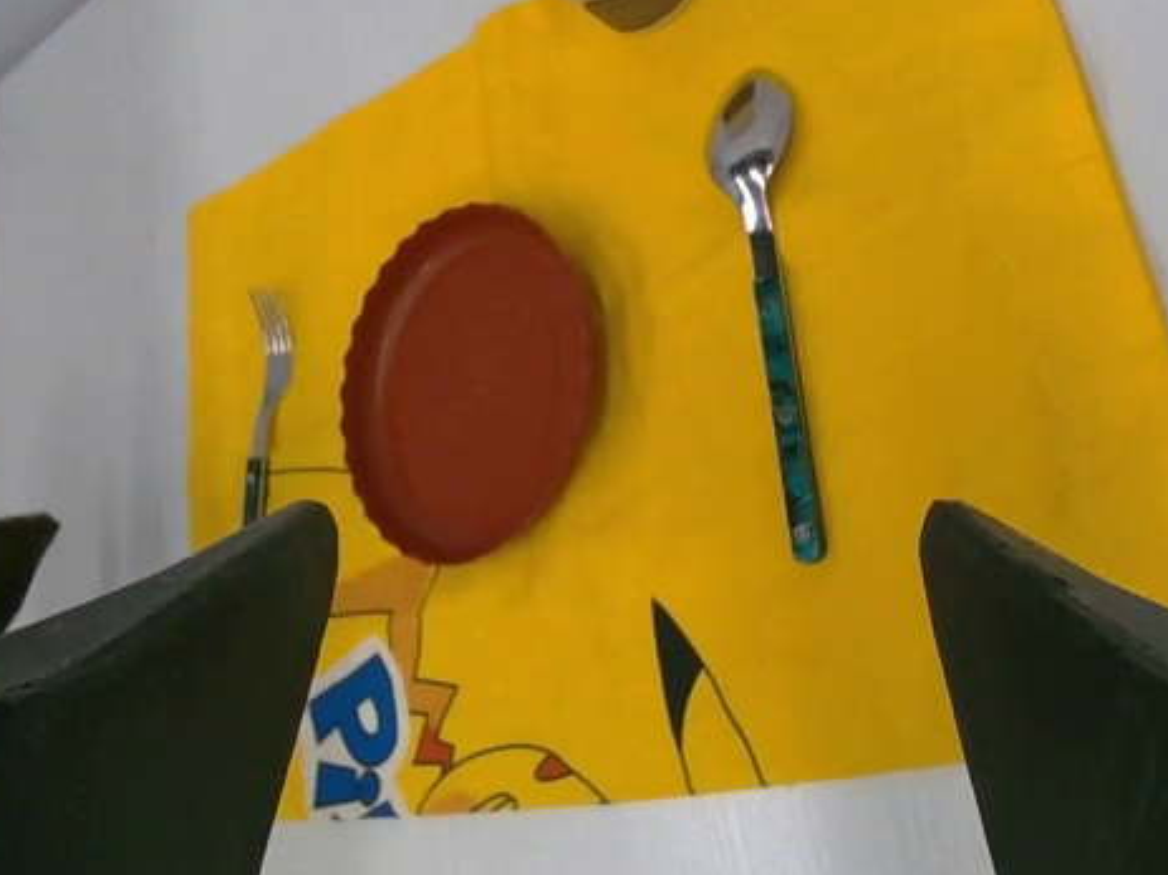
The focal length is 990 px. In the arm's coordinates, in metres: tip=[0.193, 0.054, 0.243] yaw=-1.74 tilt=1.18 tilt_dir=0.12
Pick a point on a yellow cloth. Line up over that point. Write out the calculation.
Yellow cloth: pixel (990, 364)
Going straight down, the gripper lands at: (1019, 568)
Error right in the picture ≈ -0.004 m
Error up in the picture ≈ 0.072 m
Picture right, in the arm's axes = (cos(yaw), sin(yaw)) = (cos(-1.74), sin(-1.74)) = (-0.168, -0.986)
Picture up, in the arm's axes = (-sin(yaw), cos(yaw)) = (0.986, -0.168)
Move = error right × picture right + error up × picture up = -0.004 × (-0.168, -0.986) + 0.072 × (0.986, -0.168) = (0.072, -0.008) m
Target = tip + move = (0.193, 0.054) + (0.072, -0.008) = (0.265, 0.046) m
Distance to move = √(0.072² + (-0.008)²) = 0.072 m
Already lined up (within 0.02 m)? 0.072 ≥ 0.02, so no
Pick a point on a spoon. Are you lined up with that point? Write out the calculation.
Spoon: pixel (747, 142)
Going straight down, the gripper lands at: (1019, 568)
Error right in the picture ≈ -0.094 m
Error up in the picture ≈ 0.178 m
Picture right, in the arm's axes = (cos(yaw), sin(yaw)) = (cos(-1.74), sin(-1.74)) = (-0.168, -0.986)
Picture up, in the arm's axes = (-sin(yaw), cos(yaw)) = (0.986, -0.168)
Move = error right × picture right + error up × picture up = -0.094 × (-0.168, -0.986) + 0.178 × (0.986, -0.168) = (0.191, 0.063) m
Target = tip + move = (0.193, 0.054) + (0.191, 0.063) = (0.384, 0.117) m
Distance to move = √(0.191² + 0.063²) = 0.201 m
Lined up (within 0.02 m)? 0.201 ≥ 0.02, so no
